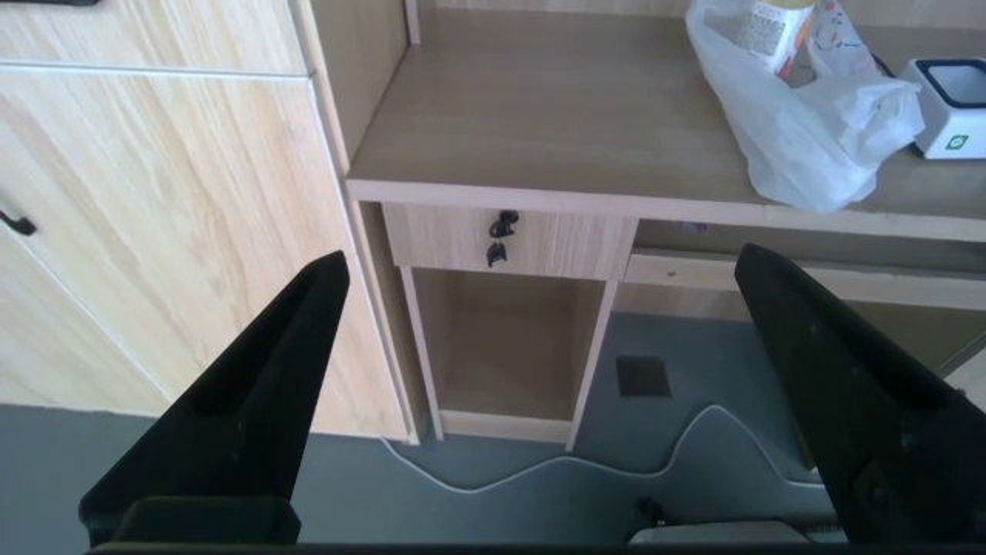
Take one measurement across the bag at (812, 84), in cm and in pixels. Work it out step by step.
Physical span ≈ 15.7 cm
Opposite edges: (729, 120), (871, 59)
Apparent span = √((871 − 729)² + (120 − 59)²) = 155 px
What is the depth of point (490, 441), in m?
0.979
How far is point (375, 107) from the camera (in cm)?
56.3
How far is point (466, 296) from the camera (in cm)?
103.0
